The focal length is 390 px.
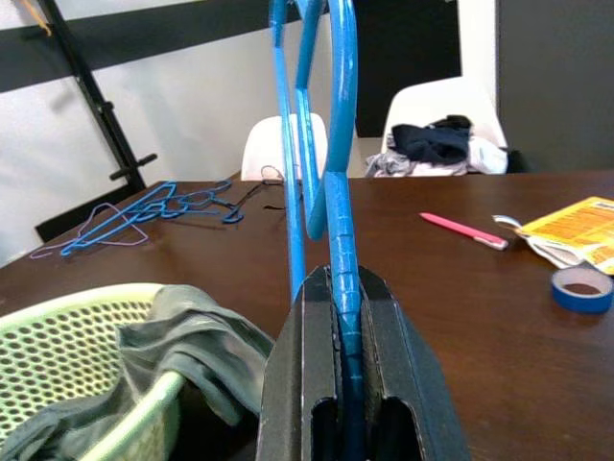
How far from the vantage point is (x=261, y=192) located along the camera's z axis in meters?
0.800

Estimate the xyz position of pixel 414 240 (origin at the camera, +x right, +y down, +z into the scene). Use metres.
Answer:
(0.139, 0.024, 0.495)

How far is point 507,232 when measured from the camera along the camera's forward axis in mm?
464

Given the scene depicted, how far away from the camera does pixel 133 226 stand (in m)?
0.804

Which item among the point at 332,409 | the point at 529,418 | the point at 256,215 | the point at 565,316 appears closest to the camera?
the point at 332,409

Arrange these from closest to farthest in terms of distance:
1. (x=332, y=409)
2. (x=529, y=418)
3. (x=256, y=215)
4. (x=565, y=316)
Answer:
1. (x=332, y=409)
2. (x=529, y=418)
3. (x=565, y=316)
4. (x=256, y=215)

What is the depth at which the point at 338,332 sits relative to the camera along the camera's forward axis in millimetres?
80

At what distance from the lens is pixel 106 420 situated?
13.05 inches

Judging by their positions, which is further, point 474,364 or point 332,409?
point 474,364

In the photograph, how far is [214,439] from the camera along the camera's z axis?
0.309 metres

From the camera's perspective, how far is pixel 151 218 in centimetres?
81.8

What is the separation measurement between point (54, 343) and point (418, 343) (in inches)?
16.93

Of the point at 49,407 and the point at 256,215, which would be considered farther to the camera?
the point at 256,215

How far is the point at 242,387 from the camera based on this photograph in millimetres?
276

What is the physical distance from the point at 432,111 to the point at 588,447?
992mm

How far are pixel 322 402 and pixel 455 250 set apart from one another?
42.9cm

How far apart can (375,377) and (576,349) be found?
31.8cm

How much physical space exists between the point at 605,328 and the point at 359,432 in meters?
0.338

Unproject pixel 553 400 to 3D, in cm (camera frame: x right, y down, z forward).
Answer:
(17.6, 12.7, 27.4)

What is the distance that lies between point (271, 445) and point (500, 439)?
265 millimetres

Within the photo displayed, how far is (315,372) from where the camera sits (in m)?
0.068

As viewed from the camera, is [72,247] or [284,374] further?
[72,247]

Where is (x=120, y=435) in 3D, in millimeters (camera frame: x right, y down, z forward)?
(-103, 119, 215)
